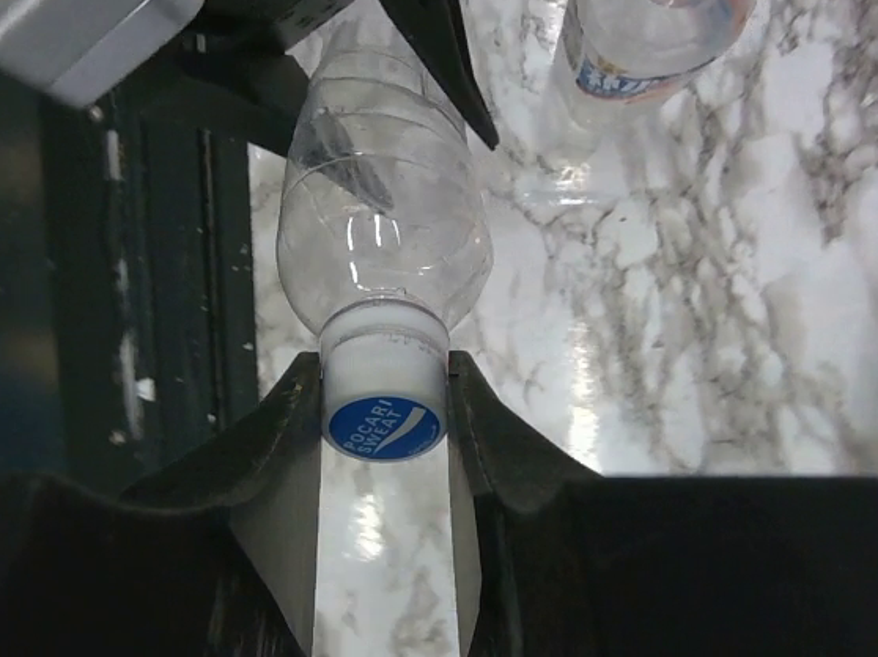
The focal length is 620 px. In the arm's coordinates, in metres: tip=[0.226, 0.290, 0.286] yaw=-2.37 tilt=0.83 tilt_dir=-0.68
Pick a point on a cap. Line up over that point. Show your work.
Cap: pixel (384, 348)
Going straight down, the gripper lands at: (389, 366)
Gap right in the image: about 0.002 m
Gap up in the image: about 0.006 m
Image right, in the arm's axes = (cos(yaw), sin(yaw)) = (cos(-2.37), sin(-2.37)) = (-0.717, -0.697)
Image up, in the arm's axes = (-sin(yaw), cos(yaw)) = (0.697, -0.717)
Move = gap right * image right + gap up * image up = 0.002 * (-0.717, -0.697) + 0.006 * (0.697, -0.717) = (0.003, -0.006) m
Target = tip + move = (0.226, 0.290) + (0.003, -0.006) = (0.229, 0.284) m
Distance to move = sqrt(0.003^2 + (-0.006)^2) = 0.007 m
Already lined up (within 0.02 m)? 0.007 < 0.02, so yes
